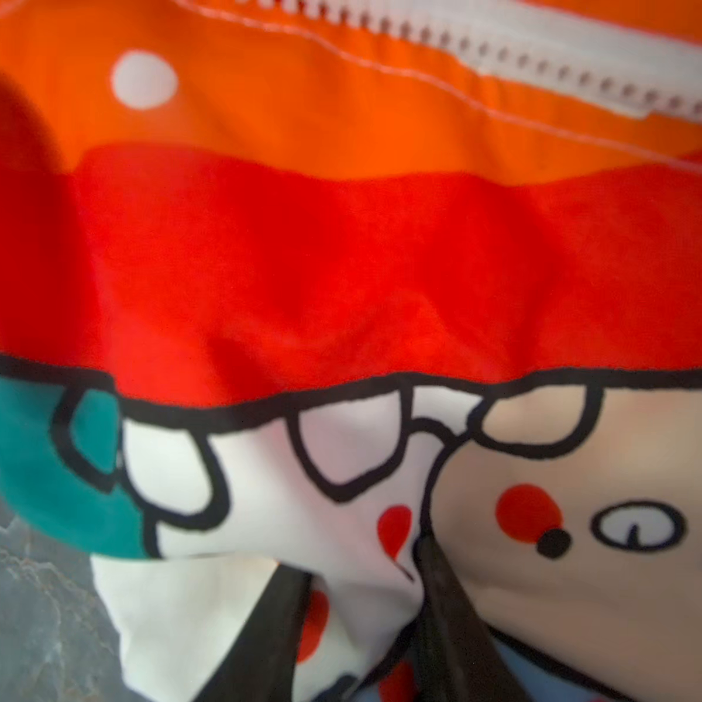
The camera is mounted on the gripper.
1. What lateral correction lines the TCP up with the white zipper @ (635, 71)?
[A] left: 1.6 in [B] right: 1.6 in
B
